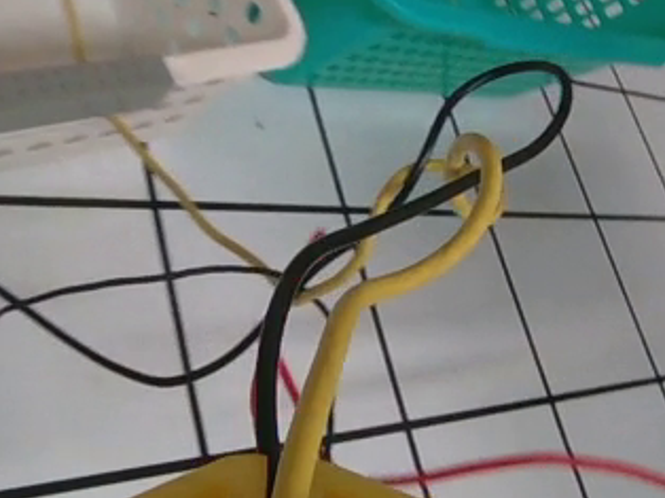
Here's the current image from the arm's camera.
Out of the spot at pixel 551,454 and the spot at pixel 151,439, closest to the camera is the spot at pixel 151,439.
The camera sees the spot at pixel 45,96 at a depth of 8.6 inches.
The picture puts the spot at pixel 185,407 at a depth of 11.9 inches.
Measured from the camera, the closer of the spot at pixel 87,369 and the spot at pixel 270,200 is the spot at pixel 87,369.
